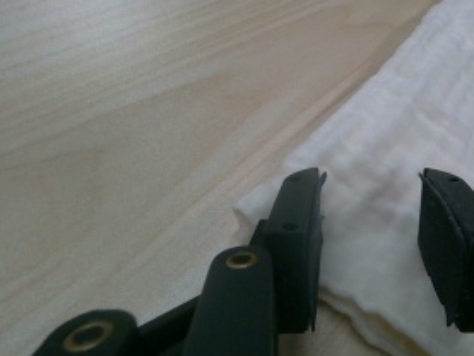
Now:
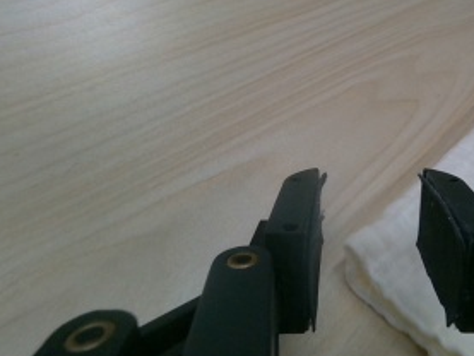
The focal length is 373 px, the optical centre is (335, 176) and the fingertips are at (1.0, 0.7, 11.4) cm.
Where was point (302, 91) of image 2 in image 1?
[264, 14]
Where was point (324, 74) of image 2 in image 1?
out of view
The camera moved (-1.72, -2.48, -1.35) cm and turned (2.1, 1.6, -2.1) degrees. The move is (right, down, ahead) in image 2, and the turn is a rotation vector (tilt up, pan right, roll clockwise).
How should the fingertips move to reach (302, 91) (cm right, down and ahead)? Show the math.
Match in image 1: (264, 14)
Lens distortion: small
With the camera's turn undone = (264, 14) rotated by (-2.1, -1.6, 2.1) degrees = (260, 27)
Disparity in y = 27 − 91 = -64 px
Pixels from centre = 27 − 176 = -149 px
Depth = (focal length × move down − pixels from centre × move ahead) ÷ disparity = (373 × (-2.48) − (-149) × (-1.35)) ÷ (-64) = (-925.04 − 201.15) ÷ (-64) = -1126.19 ÷ (-64) = 17.6 cm
Right of the camera = (x − centre x) × depth ÷ focal length = (302 − 335) × 17.6 ÷ 373 = -1.6 cm
Down from the camera = (y − centre y) × depth ÷ focal length = (91 − 176) × 17.6 ÷ 373 = -4.0 cm
Offset = (right, down, depth) − fingertips = (-1.6, -4.0, 17.6) − (1.0, 0.7, 11.4) = (-2.6, -4.7, 6.2) cm
Between the fingers? no
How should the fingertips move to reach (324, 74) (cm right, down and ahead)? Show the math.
Match in image 1: out of view, so can't triangulate
Estimated depth ≈ 18.6 cm
Right of the camera = (x − centre x) × depth ÷ focal length = (324 − 335) × 18.6 ÷ 373 = -0.5 cm
Down from the camera = (y − centre y) × depth ÷ focal length = (74 − 176) × 18.6 ÷ 373 = -5.1 cm
Offset = (right, down, depth) − fingertips = (-0.5, -5.1, 18.6) − (1.0, 0.7, 11.4) = (-1.5, -5.8, 7.2) cm
Between the fingers? no
